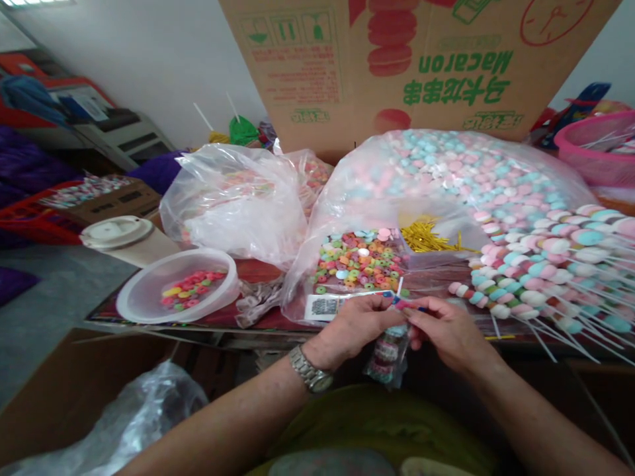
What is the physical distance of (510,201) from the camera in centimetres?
35.4

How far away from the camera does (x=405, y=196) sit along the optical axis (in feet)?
1.459

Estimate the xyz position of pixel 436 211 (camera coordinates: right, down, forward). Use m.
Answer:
(0.257, -0.076, 0.420)

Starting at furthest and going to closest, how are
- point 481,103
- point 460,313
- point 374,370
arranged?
1. point 481,103
2. point 374,370
3. point 460,313

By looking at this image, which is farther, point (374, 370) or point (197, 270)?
point (197, 270)

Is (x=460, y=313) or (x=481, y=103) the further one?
(x=481, y=103)

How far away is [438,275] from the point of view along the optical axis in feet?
1.202

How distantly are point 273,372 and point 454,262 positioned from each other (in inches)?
14.24

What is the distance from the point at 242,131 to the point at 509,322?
2162mm

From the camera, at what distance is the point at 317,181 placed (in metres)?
0.574

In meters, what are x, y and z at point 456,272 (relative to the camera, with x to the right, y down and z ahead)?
(0.267, 0.089, 0.366)

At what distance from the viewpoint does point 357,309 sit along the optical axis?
0.826 feet

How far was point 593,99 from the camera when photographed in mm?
505

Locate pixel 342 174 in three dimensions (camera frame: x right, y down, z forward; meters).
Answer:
(0.055, -0.175, 0.434)

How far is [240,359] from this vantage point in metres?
0.881

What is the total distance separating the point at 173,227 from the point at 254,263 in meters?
0.189

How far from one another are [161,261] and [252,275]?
0.149 m

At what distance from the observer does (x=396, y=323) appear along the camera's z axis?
24.0 centimetres

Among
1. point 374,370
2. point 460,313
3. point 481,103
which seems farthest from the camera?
point 481,103

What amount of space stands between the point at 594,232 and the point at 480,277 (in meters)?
0.165

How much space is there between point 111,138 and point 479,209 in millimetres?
2673

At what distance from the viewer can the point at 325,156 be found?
2.253ft
